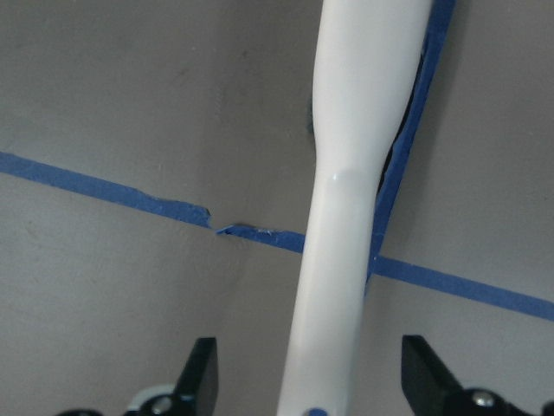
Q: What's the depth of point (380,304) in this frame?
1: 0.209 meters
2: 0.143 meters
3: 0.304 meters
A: 1
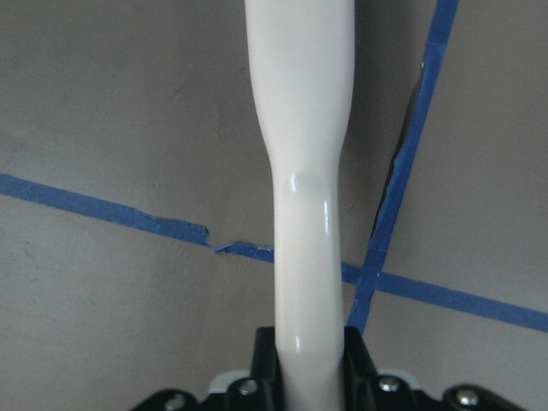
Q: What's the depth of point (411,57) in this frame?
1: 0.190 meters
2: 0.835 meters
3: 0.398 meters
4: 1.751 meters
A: 1
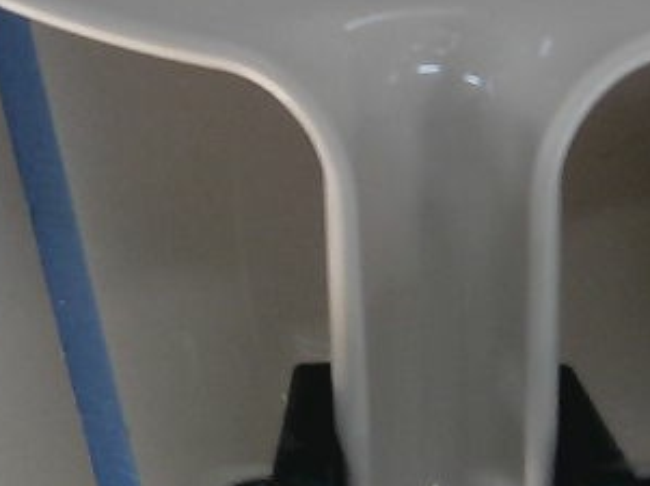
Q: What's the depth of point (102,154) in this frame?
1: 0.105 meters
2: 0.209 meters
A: 2
